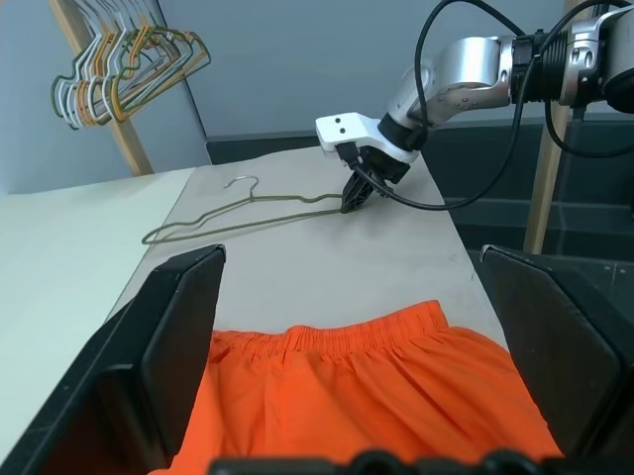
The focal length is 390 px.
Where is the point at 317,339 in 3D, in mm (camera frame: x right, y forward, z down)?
(3, 324, 85)

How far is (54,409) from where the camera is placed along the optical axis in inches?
2.25

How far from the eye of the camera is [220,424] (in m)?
0.26

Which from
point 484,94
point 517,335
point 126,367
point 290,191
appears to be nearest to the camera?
point 126,367

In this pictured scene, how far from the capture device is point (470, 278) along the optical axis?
0.36 metres

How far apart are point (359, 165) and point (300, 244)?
0.11 meters

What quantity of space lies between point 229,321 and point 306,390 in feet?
0.47

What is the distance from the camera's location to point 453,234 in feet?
1.38

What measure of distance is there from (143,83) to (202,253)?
0.67m

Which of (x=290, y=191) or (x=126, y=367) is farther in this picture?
(x=290, y=191)

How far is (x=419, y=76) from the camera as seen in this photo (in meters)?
0.38

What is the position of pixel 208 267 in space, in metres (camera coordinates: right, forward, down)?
(-0.024, 0.090, 0.007)

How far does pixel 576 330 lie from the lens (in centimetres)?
6.7

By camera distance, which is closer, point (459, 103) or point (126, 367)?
point (126, 367)

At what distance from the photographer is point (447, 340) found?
293 mm

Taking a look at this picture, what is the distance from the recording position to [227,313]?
39.5cm

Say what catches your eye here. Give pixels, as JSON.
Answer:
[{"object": "hanger", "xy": [243, 210]}]

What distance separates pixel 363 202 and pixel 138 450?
1.467 ft
